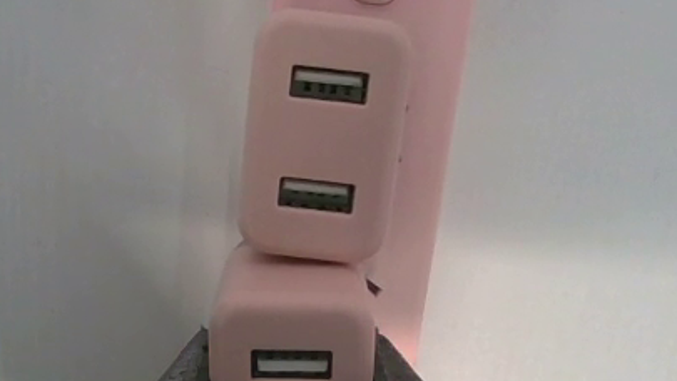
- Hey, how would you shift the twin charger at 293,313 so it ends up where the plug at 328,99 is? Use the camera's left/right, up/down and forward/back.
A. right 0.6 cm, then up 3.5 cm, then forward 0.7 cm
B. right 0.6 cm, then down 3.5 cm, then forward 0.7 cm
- A
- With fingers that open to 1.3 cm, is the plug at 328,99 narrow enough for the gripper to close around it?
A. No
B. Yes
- A
